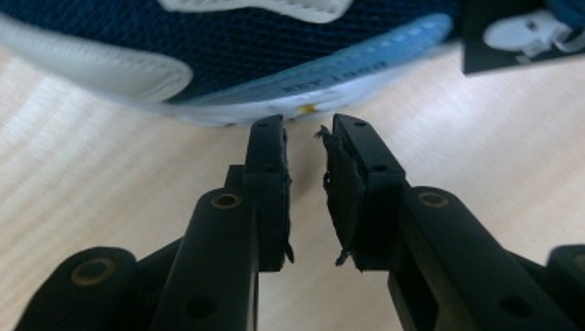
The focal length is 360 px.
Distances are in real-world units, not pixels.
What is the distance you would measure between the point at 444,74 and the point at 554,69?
37mm

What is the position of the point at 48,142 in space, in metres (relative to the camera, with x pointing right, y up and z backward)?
(-0.084, 0.008, -0.120)

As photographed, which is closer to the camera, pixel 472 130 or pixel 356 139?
pixel 356 139

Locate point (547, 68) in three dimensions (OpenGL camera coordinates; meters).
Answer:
(0.085, 0.032, -0.119)

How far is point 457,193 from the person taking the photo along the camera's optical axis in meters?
0.13

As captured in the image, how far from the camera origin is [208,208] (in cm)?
7.3

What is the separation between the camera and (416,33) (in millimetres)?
75

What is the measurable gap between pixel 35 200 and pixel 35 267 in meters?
0.03

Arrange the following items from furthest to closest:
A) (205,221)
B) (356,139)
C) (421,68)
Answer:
(421,68) → (356,139) → (205,221)

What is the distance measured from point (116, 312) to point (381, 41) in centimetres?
7.1

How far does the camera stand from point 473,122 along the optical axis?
122mm

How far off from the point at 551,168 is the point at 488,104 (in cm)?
3.2

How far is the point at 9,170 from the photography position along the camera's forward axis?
0.400 ft

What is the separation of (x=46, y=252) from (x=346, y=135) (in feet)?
0.38

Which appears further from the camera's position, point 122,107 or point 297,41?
point 122,107

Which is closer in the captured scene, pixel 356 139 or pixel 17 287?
pixel 356 139

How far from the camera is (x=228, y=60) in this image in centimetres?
7.8

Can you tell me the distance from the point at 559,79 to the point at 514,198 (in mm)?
42

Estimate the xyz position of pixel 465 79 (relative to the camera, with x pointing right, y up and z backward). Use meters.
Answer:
(0.058, 0.029, -0.119)

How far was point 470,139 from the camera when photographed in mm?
123

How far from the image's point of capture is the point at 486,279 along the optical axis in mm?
57

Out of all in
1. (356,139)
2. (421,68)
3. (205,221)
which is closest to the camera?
(205,221)

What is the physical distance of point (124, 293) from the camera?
0.06 metres
